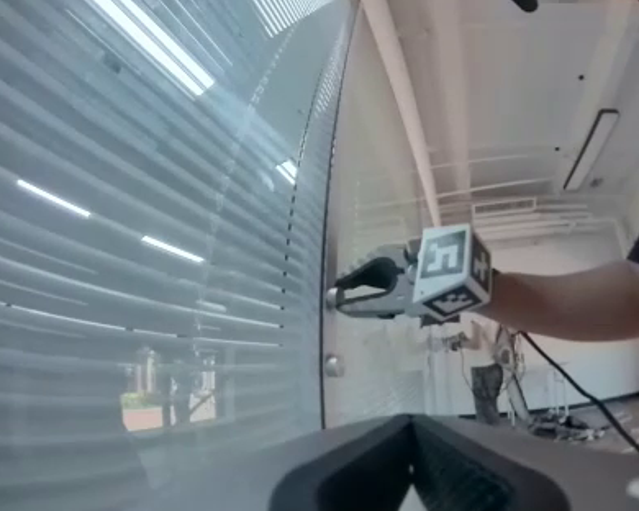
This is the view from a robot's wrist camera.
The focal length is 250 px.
Query: Which is farther away in this picture, the point at x=510, y=223 or the point at x=533, y=102?
Result: the point at x=510, y=223
Query: Please tell me the depth of the point at x=276, y=433 as seen from the camera.
Result: 0.25 m
Query: Tell me the distance from the viewpoint to the point at x=313, y=374.
Result: 0.32 m
Query: Looking at this photo, would you say the point at x=516, y=138 is nearer to the camera than the point at x=274, y=390?
Result: nope
Query: The point at x=615, y=354 is how far from the camera?
Result: 1.51 m
Query: The point at x=313, y=374 is how far from the point at x=516, y=138?
Result: 2.93 m
Query: So how far is the point at x=533, y=102 from the point at x=274, y=390?
Result: 2.80 m
